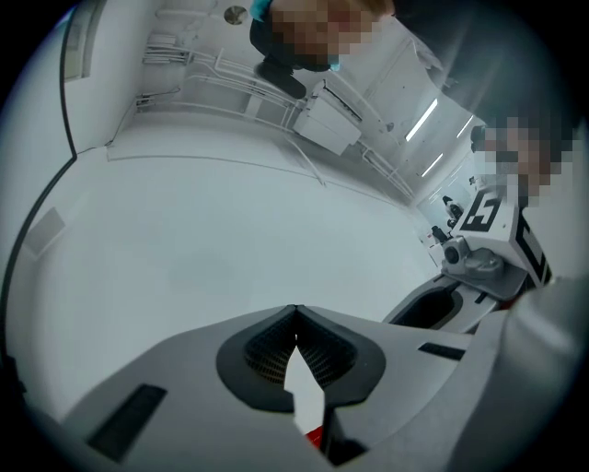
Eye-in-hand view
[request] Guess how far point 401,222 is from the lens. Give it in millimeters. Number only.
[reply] 2078
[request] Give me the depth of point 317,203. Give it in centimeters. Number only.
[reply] 97.0
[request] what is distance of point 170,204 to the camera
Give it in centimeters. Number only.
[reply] 44.9
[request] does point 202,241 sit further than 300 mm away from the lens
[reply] yes
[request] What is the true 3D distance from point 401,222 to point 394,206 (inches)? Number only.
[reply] 27.8
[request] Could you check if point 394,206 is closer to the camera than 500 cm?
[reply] yes
